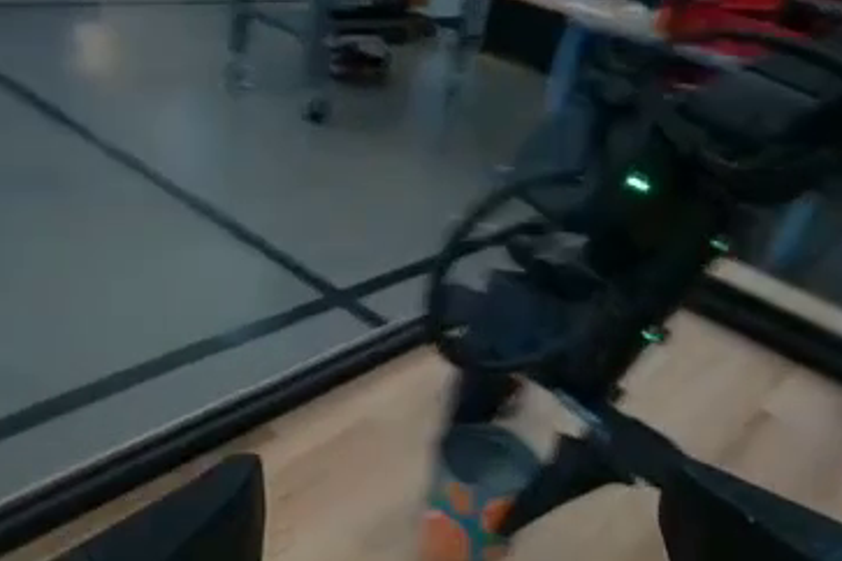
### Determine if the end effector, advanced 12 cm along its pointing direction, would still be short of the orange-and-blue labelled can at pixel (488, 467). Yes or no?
yes

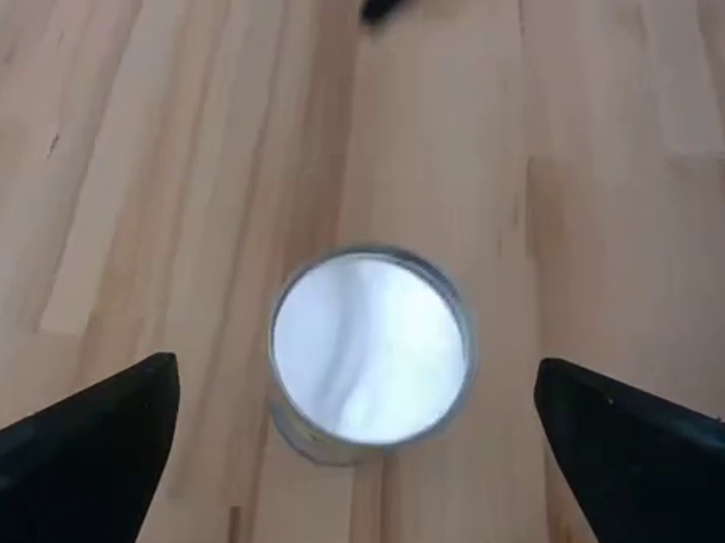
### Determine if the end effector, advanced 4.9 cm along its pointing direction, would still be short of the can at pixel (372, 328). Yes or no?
yes

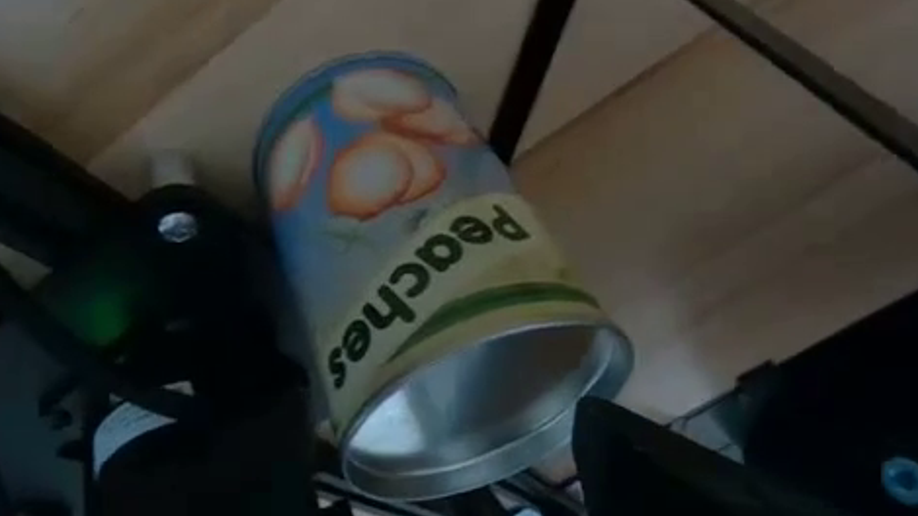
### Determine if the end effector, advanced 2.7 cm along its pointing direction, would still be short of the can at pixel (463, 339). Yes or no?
no

